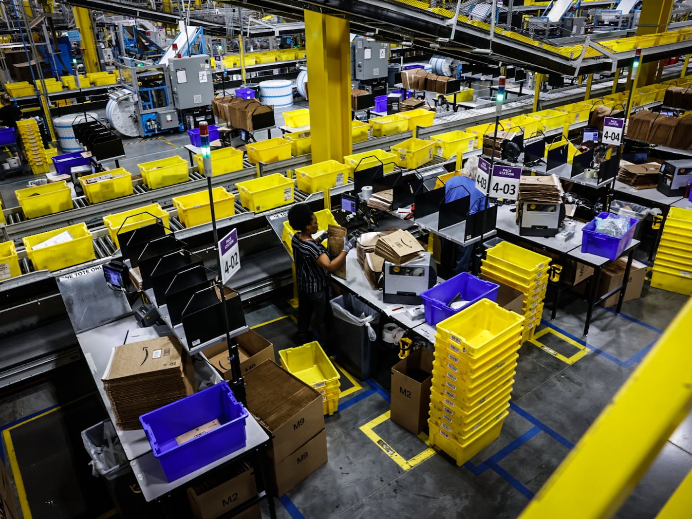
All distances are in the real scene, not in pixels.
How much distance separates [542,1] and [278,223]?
27.6 m

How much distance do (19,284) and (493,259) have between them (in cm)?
526

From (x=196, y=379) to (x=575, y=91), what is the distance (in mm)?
12680

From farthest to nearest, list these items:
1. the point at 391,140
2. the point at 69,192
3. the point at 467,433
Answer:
the point at 391,140 → the point at 69,192 → the point at 467,433

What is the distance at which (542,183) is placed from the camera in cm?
609

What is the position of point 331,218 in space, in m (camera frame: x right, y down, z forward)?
(-0.19, -0.55, 6.76)

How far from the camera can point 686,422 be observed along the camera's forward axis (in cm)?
518

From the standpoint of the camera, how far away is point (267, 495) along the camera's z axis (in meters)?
3.80

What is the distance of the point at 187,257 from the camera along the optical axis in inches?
192

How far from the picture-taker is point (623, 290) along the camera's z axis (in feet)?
21.6

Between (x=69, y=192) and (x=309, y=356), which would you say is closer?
(x=309, y=356)

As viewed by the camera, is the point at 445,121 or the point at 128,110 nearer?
the point at 445,121

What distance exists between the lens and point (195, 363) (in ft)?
14.5

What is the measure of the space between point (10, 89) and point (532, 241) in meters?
16.5

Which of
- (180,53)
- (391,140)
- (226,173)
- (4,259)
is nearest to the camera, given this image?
(4,259)

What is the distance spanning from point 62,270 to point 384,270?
357 centimetres

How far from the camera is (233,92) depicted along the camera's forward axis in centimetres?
1688

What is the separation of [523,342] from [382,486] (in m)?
2.64

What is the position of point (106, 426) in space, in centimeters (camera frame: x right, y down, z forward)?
(-195, 136, 405)

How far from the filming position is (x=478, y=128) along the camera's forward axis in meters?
9.22

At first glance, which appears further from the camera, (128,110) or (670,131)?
(128,110)

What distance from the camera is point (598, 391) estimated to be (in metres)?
5.46

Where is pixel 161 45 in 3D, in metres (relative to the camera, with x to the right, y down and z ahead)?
(-8.50, -9.85, 22.97)
